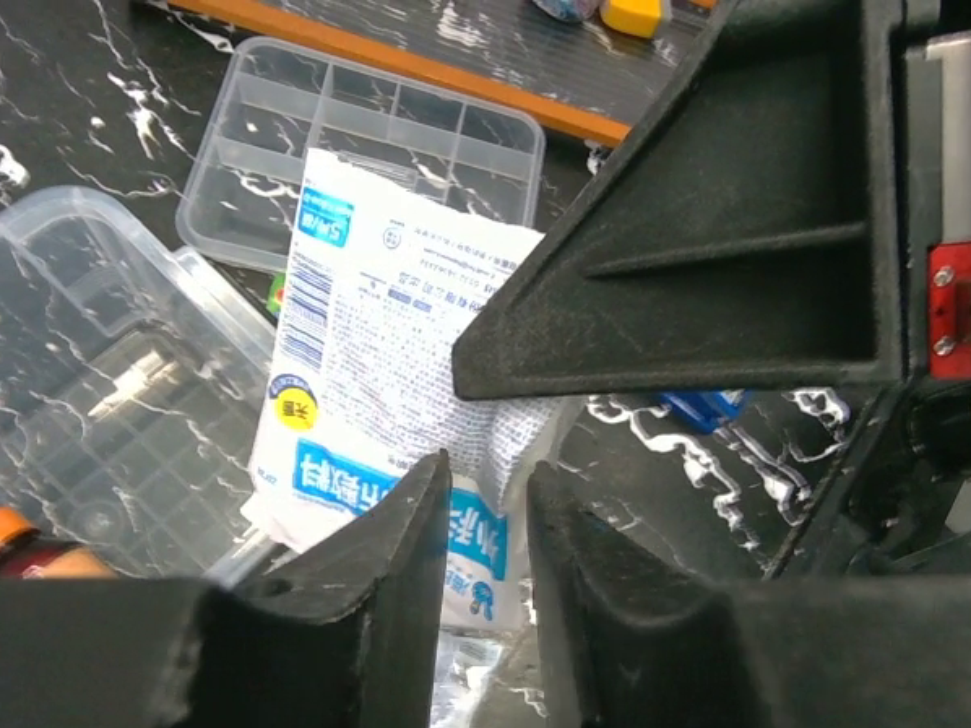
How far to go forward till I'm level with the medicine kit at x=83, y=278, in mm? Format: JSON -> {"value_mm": 152}
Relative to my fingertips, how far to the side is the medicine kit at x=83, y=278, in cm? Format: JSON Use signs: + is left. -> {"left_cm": 19.5}
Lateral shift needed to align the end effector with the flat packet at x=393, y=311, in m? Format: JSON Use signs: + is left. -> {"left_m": 0.021}
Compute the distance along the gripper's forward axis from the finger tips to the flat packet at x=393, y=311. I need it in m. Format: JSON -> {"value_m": 0.027}
